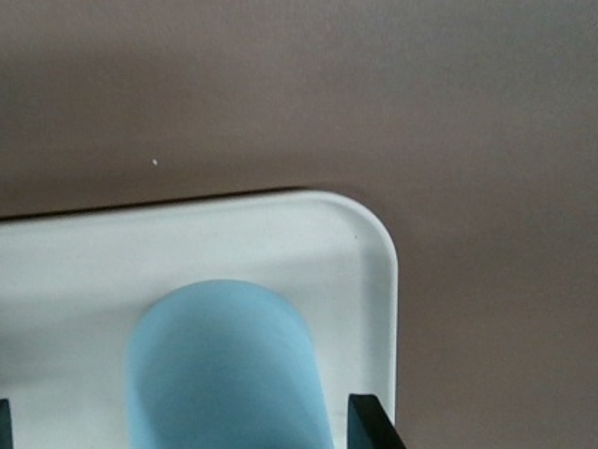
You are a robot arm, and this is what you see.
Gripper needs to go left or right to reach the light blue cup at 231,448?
Right, no doubt.

